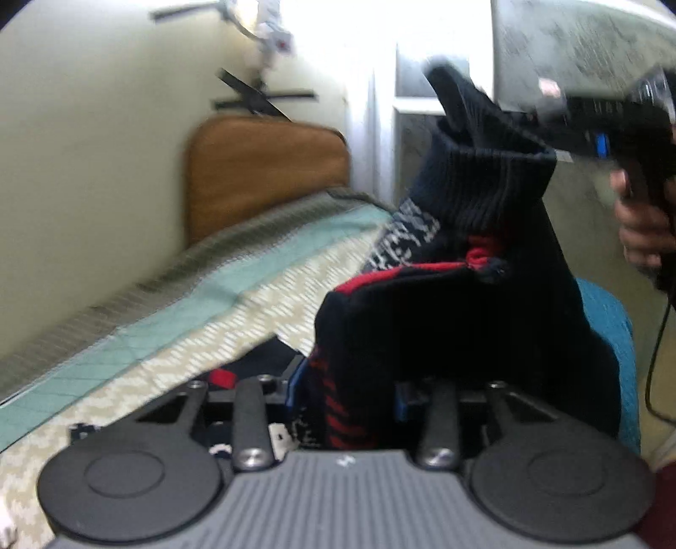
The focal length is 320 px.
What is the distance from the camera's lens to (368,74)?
0.611 meters

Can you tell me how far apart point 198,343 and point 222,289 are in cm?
11.0

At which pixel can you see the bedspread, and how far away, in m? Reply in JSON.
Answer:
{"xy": [211, 321], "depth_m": 0.340}

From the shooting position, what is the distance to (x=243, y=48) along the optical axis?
0.405 m

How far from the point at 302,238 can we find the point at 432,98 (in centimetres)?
42.2

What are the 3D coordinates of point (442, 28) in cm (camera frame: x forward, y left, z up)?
(47.1, -20.8, 55.0)

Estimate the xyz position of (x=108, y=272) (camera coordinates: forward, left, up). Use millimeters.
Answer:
(372, 352, 23)

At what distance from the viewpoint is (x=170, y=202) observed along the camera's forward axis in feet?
1.398

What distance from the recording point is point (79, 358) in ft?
0.895

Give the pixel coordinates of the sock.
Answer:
[477,237]

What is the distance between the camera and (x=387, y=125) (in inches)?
25.97

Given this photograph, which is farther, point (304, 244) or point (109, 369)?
point (304, 244)

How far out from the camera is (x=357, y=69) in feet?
2.002

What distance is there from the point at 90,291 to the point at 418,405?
0.480m

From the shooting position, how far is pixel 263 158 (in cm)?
51.6

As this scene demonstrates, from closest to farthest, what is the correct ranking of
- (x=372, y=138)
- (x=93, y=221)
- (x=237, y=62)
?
(x=93, y=221) → (x=237, y=62) → (x=372, y=138)

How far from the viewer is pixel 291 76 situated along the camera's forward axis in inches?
20.42

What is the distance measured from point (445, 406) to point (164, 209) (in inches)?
19.16

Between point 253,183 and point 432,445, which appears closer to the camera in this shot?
point 432,445
